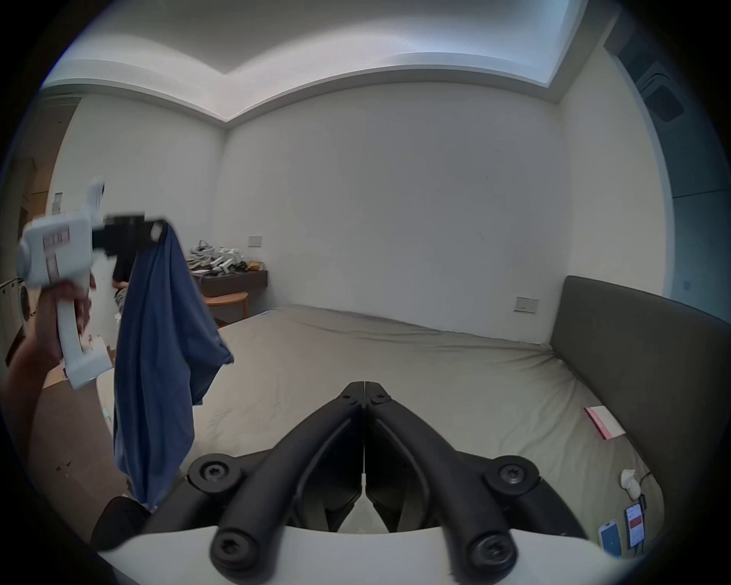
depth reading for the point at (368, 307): 1.5m
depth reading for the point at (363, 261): 1.5m
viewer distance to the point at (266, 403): 0.6m
